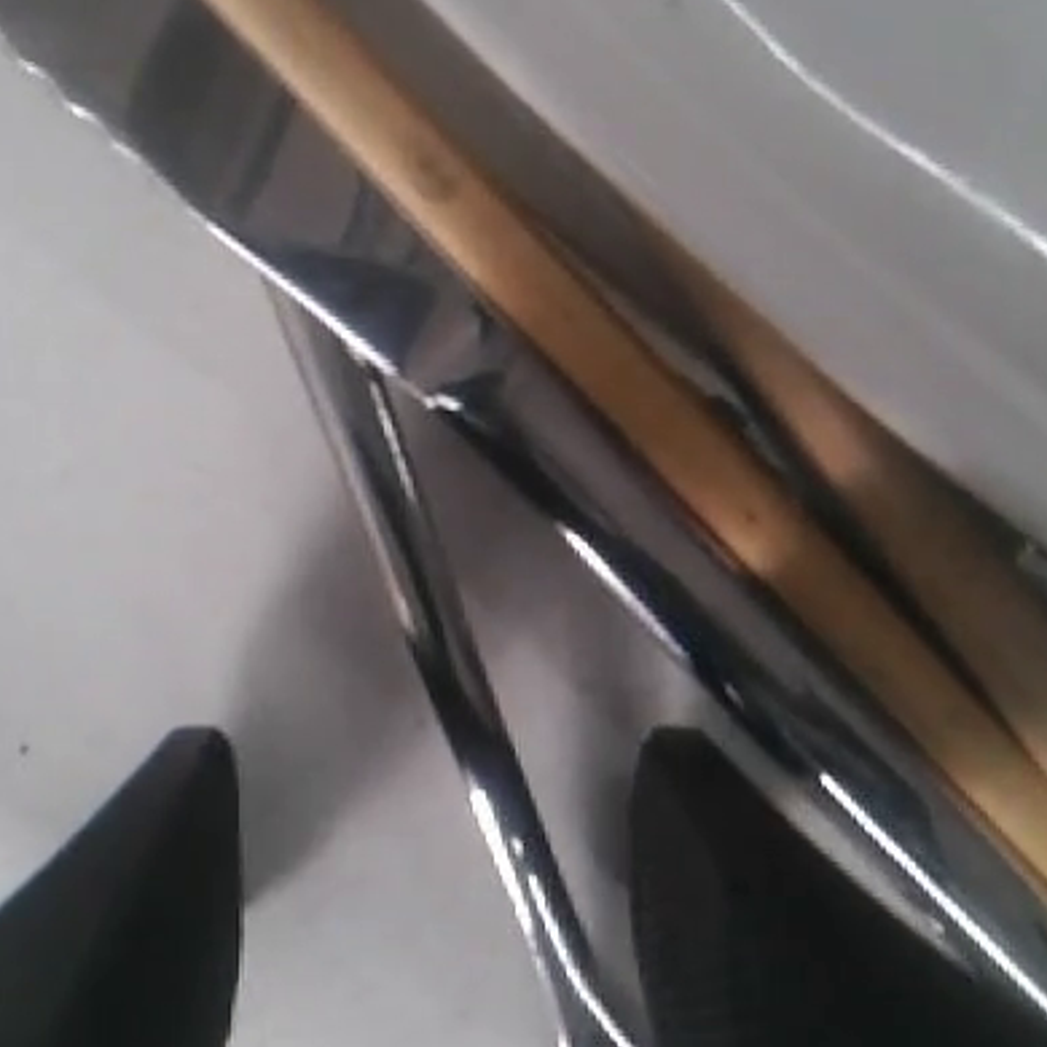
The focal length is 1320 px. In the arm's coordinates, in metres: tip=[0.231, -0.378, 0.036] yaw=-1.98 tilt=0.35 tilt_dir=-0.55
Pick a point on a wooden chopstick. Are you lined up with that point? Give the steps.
Wooden chopstick: at (334, 76)
Going straight down, the gripper lands at: (432, 810)
Error right in the picture ≈ -0.009 m
Error up in the picture ≈ 0.066 m
Picture right, in the arm's axes = (cos(yaw), sin(yaw)) = (cos(-1.98), sin(-1.98)) = (-0.398, -0.917)
Picture up, in the arm's axes = (-sin(yaw), cos(yaw)) = (0.917, -0.398)
Move = error right * picture right + error up * picture up = -0.009 * (-0.398, -0.917) + 0.066 * (0.917, -0.398) = (0.064, -0.018) m
New position = tip + move = (0.231, -0.378) + (0.064, -0.018) = (0.295, -0.396) m
Distance to move = sqrt(0.064^2 + (-0.018)^2) = 0.066 m
Lined up (within 0.02 m)? 0.066 >= 0.02, so no
